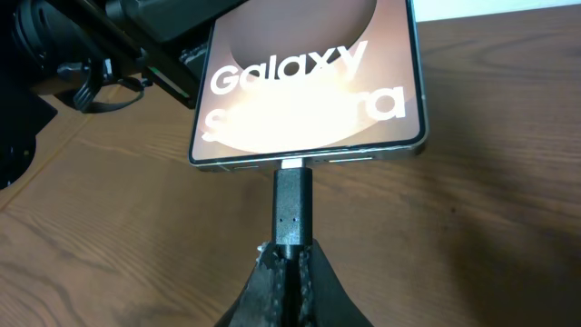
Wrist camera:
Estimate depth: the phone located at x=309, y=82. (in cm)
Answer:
9.5
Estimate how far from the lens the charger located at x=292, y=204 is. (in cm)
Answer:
8.6
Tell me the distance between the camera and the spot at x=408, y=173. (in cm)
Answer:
32.9
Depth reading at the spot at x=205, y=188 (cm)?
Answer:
43.1
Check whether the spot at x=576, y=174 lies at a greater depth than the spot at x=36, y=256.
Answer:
No.
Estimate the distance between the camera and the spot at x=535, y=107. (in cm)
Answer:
32.1
